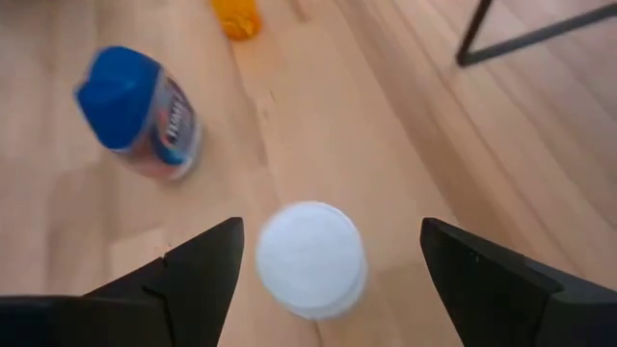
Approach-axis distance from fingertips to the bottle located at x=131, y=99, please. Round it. 9 centimetres
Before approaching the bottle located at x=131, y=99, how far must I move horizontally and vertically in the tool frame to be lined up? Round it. Left by 11 centimetres, up by 3 centimetres
